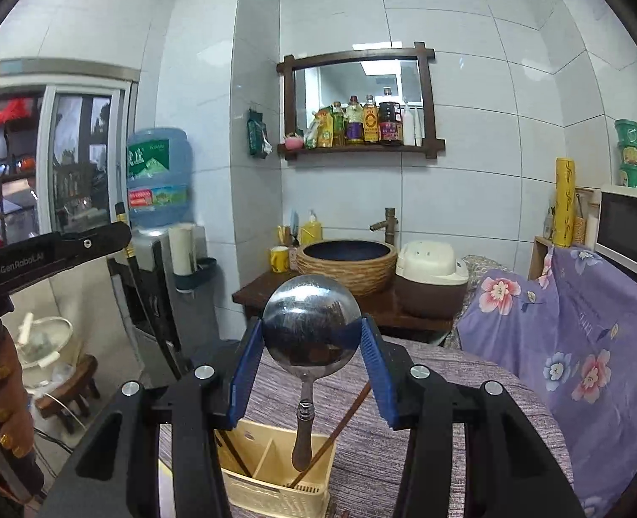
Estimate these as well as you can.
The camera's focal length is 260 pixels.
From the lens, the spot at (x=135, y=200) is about 76.6 cm away.
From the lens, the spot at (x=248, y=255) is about 105.1 cm away.
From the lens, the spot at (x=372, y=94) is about 100.5 cm away.
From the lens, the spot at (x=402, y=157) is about 104.4 cm away.
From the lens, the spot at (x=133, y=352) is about 94.9 cm away.
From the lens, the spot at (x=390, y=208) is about 104.7 cm away.
